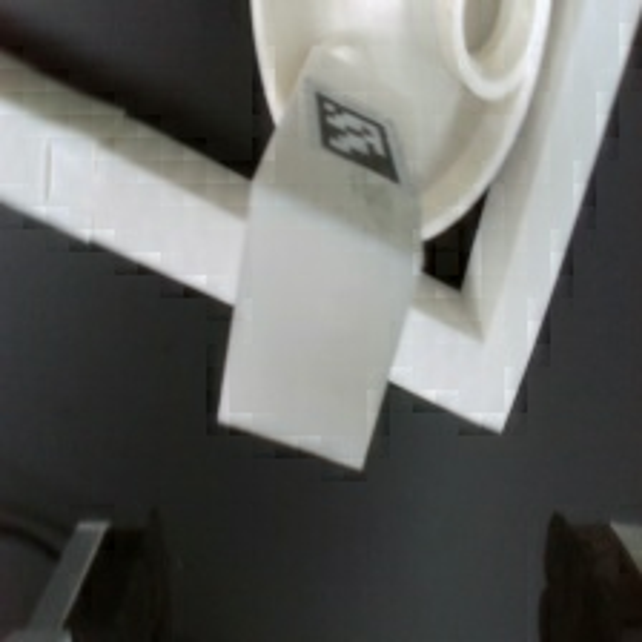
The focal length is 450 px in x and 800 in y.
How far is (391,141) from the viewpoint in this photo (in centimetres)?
12.0

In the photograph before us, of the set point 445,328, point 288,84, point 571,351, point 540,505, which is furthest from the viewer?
point 540,505

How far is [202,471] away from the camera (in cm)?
22.6

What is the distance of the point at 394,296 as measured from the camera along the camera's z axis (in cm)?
9.3

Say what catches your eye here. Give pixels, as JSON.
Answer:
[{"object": "seat", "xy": [388, 101]}]

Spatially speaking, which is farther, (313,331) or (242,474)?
(242,474)

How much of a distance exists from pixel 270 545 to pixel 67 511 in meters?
0.102

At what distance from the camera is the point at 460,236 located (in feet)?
0.668

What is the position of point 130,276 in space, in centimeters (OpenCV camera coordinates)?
(-8.6, -1.0, 19.9)

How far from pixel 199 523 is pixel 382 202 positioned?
0.172m

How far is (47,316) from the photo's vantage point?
20.2 centimetres

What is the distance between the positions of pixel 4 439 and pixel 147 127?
0.115 metres

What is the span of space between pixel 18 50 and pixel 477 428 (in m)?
0.223

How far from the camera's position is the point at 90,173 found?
158mm

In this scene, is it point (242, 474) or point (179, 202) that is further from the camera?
point (242, 474)

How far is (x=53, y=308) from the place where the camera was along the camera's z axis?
201 millimetres

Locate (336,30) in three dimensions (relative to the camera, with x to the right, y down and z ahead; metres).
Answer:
(0.004, -0.061, 0.171)

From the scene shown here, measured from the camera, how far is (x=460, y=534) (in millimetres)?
247
